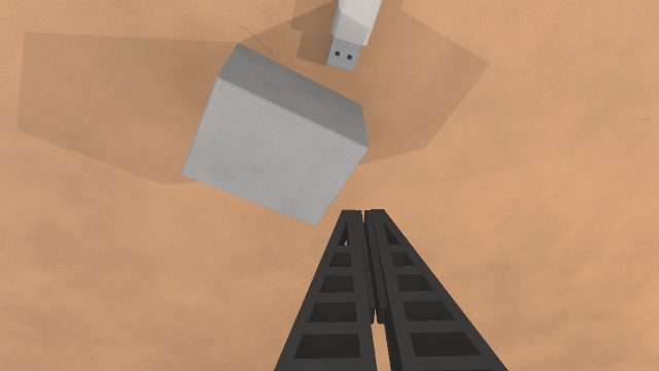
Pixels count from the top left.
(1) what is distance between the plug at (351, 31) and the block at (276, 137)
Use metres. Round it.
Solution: 0.05 metres.
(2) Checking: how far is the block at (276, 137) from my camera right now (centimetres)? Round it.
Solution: 15 centimetres.
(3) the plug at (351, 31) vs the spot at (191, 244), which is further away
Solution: The spot at (191, 244).
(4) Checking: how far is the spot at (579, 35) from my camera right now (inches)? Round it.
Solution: 7 inches.
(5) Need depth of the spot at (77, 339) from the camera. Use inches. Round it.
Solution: 11 inches.
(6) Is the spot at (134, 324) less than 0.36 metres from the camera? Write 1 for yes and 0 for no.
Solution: 1
